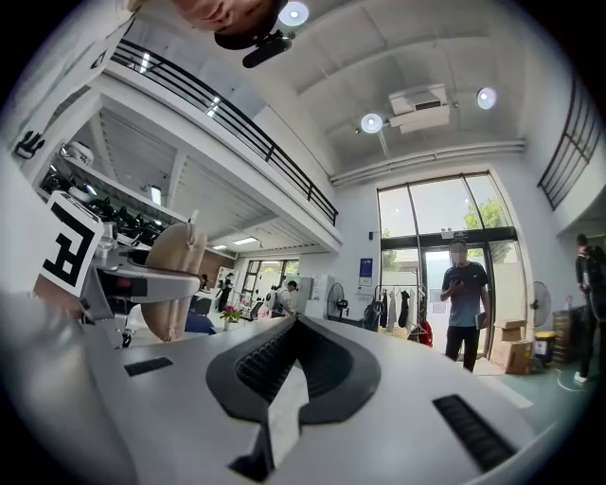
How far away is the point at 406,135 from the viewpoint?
9.926 feet

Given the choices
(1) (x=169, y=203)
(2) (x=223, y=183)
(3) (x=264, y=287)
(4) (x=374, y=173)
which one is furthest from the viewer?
(3) (x=264, y=287)

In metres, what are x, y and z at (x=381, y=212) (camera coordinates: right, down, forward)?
(2.441, -1.033, 3.772)

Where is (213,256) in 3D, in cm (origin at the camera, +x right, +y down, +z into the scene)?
(-390.7, 38.1, 611.3)

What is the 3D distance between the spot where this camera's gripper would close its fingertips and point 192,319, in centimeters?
97.5

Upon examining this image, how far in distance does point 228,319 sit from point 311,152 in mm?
4496

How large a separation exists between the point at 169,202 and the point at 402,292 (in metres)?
5.632

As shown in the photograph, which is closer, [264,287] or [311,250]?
[311,250]

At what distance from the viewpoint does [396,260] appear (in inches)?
122.97

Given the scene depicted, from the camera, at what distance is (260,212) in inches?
122.46

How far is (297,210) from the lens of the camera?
2.659 metres

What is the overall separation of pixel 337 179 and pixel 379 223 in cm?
205.2

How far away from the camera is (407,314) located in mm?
2228

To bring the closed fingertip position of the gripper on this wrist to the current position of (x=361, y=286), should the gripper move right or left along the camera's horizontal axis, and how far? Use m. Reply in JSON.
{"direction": "right", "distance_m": 1.547}

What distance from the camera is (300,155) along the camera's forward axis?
3.437 metres

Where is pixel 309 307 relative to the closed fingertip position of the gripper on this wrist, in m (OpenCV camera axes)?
(0.297, 1.426, 3.300)

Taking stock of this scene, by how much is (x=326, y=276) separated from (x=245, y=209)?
8.248 ft

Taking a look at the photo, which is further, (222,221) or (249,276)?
(249,276)

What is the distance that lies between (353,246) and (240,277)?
5.386 meters

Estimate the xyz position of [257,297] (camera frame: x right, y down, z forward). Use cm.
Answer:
(-175.5, 216.9, 591.9)

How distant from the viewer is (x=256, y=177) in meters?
1.964

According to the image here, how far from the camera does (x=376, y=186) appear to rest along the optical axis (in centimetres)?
395.8

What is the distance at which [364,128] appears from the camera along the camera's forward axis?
279.5cm

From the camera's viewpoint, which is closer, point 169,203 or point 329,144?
point 169,203

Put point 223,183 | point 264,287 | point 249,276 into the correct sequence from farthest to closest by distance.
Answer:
point 249,276 → point 264,287 → point 223,183

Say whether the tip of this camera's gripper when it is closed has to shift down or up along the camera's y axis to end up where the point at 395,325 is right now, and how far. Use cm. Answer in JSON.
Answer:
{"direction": "down", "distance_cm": 152.0}

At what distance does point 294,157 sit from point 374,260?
3255mm
